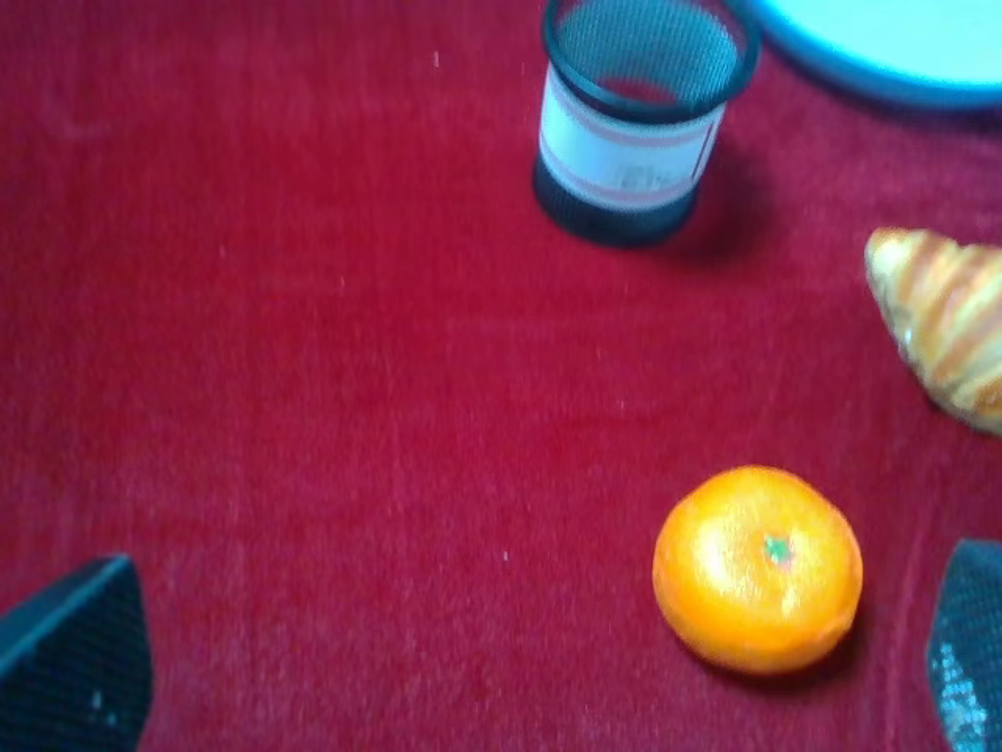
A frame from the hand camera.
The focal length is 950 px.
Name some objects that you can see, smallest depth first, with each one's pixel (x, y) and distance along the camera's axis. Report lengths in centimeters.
- orange tangerine: [755, 571], 32.5 cm
- croissant: [938, 298], 40.6 cm
- black mesh cup: [637, 93], 44.0 cm
- light blue plate: [922, 54], 51.5 cm

